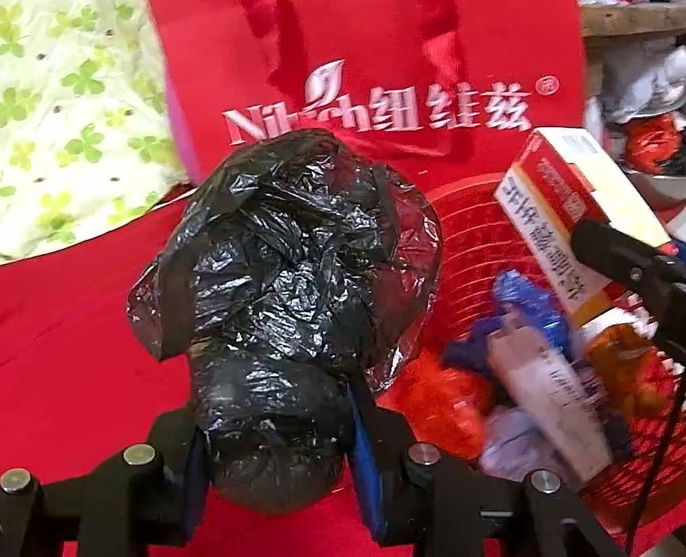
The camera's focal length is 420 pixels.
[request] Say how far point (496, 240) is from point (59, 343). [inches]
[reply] About 20.6 in
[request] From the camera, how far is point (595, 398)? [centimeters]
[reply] About 20.4 cm
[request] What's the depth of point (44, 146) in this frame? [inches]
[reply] About 28.6 in
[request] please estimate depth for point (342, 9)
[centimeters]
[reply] About 25.6 cm
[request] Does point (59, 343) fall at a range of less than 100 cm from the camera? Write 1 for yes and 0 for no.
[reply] 1
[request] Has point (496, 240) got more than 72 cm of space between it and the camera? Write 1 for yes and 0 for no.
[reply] 0
